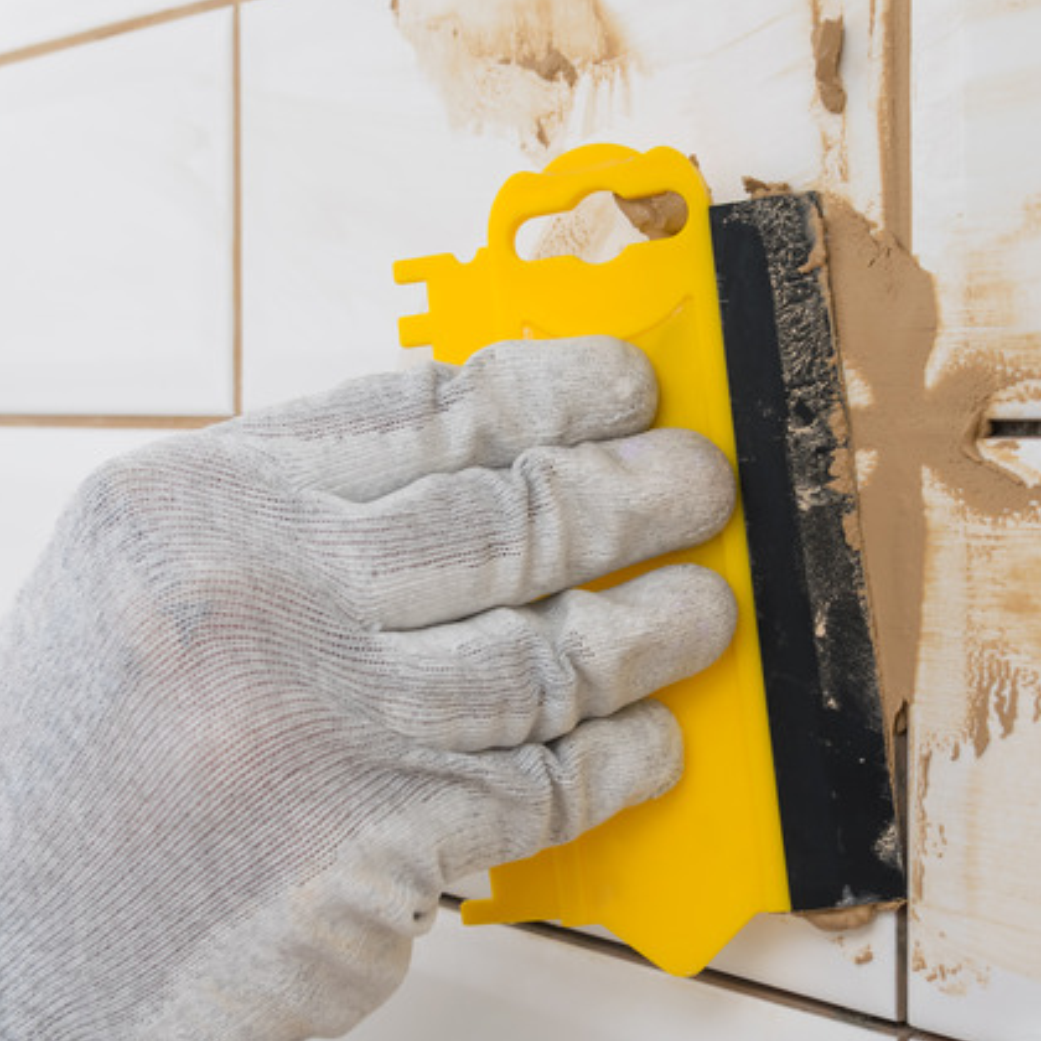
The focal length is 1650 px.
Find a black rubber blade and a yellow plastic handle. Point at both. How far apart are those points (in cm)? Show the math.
Black rubber blade: pixel (806, 553), depth: about 29.4 cm
Yellow plastic handle: pixel (722, 712), depth: about 29.5 cm
Offset in the image plane: about 3.2 cm
Depth offset = 29.5 - 29.4 = 0.1 cm
Distance = sqrt(offset in the image plane^2 + depth offset^2) = sqrt(3.2^2 + 0.1^2) = 3.2 cm
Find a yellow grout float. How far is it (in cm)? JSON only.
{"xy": [774, 556], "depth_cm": 29.5}
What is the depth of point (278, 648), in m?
0.259
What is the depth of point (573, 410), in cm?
28.4
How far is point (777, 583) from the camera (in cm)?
29.5
